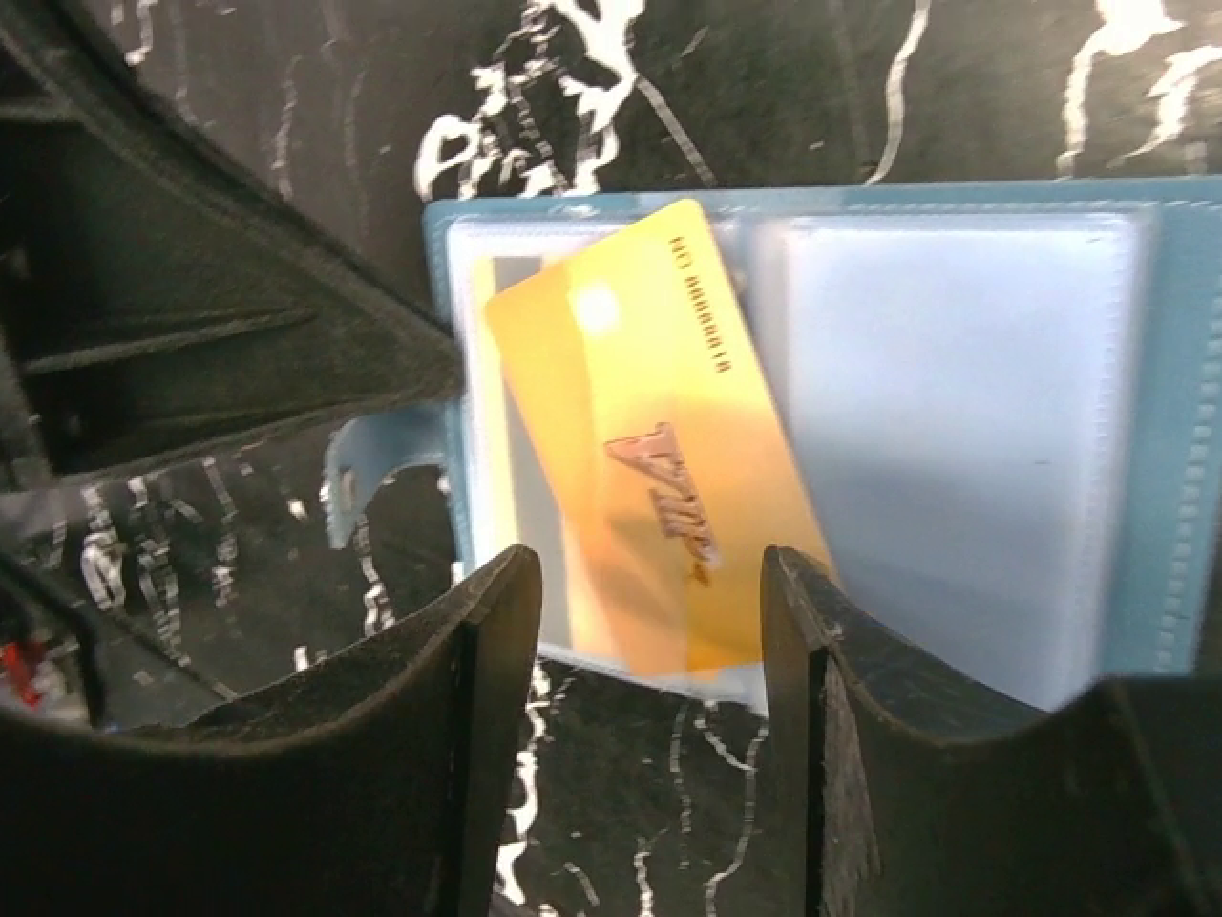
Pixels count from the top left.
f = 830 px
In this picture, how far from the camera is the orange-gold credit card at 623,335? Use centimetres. About 15.5 cm
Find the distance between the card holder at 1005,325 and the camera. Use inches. About 5.0 in
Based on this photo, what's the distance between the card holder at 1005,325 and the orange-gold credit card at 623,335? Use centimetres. About 6.7 cm
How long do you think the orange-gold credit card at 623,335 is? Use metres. About 0.085 m
